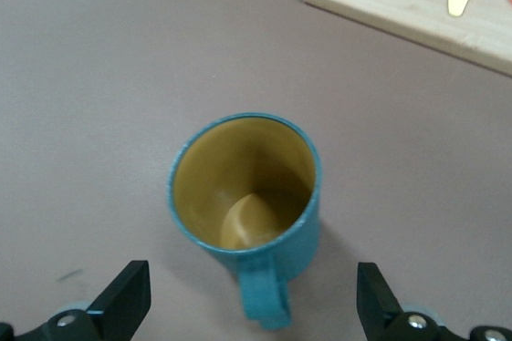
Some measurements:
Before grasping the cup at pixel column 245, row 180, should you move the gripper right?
no

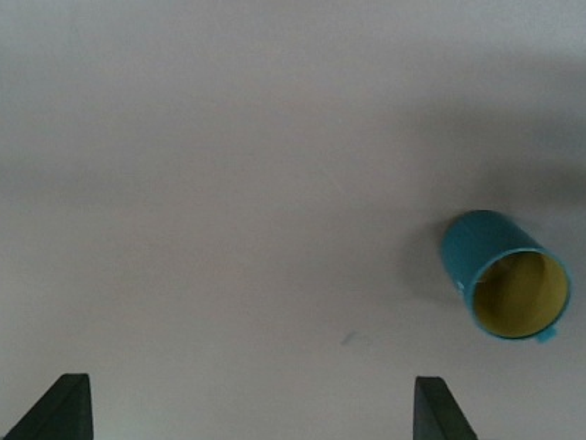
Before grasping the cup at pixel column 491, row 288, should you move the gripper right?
yes

